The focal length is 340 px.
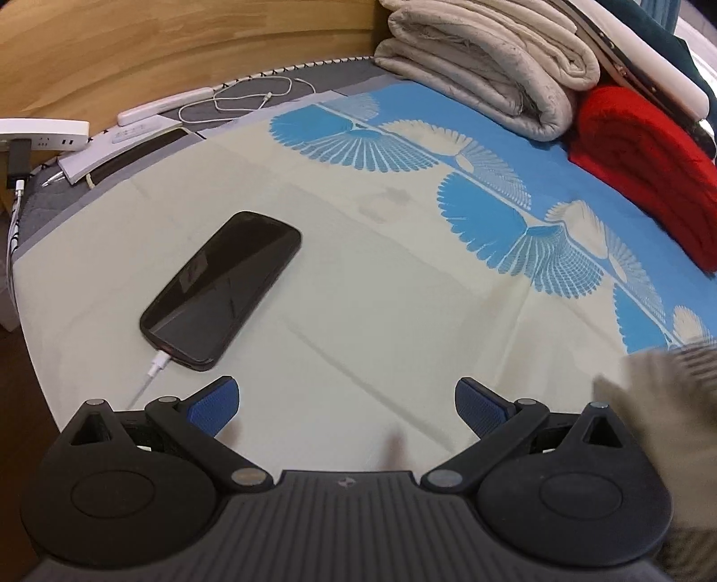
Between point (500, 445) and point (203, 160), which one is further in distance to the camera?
point (203, 160)

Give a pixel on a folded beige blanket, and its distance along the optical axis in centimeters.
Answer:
(484,76), 65.3 centimeters

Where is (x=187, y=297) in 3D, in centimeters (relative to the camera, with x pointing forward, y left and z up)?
(28.5, 15.2, 0.1)

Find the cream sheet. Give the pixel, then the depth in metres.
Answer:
(381, 291), 0.330 metres

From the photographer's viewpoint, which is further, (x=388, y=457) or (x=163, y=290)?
(x=163, y=290)

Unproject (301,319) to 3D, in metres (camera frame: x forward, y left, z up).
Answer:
(0.299, 0.045, -0.018)

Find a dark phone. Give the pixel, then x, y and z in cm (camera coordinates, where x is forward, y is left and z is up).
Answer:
(222,287), at (29.9, 12.2, 1.1)

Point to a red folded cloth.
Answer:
(645, 175)

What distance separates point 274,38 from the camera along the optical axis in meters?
0.604

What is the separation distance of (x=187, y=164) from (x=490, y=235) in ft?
1.437

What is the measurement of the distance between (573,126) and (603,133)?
0.332 ft

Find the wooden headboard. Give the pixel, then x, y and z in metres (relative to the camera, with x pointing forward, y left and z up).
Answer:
(179, 49), at (0.467, 0.346, 0.503)

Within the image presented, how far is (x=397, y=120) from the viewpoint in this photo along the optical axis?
58.0 cm

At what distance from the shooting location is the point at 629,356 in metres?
0.314

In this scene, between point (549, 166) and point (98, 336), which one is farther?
point (549, 166)

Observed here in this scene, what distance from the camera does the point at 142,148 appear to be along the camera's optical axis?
17.45 inches

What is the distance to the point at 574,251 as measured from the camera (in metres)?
0.420

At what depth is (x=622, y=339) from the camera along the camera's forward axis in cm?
33.1

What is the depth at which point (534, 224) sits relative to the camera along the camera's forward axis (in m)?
0.440

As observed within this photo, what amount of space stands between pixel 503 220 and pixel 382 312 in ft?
0.830

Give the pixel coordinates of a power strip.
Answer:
(43, 132)

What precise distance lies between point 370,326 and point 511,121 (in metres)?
0.677

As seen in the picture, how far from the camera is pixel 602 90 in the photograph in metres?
0.526
